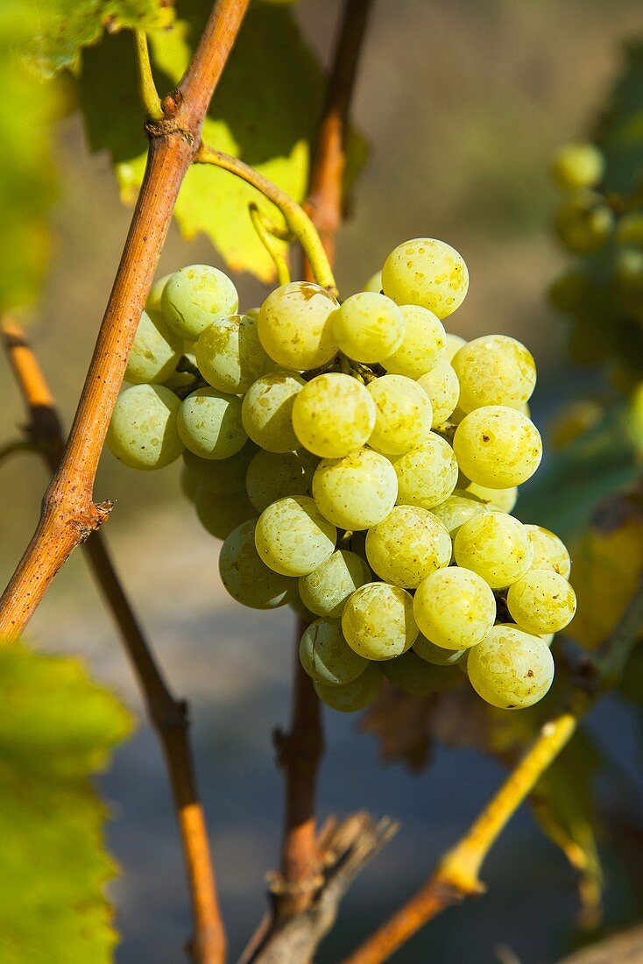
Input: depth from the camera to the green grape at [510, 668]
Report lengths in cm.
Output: 21.9 cm
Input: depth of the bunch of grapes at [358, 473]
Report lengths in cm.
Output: 21.5 cm
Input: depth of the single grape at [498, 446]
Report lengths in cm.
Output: 22.6 cm
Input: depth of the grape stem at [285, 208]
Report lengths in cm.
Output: 22.5 cm
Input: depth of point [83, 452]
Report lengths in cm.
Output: 19.8 cm
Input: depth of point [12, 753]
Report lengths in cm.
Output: 17.7 cm
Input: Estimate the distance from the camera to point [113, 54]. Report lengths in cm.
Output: 29.3 cm
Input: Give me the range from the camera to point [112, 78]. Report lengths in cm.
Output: 29.5 cm
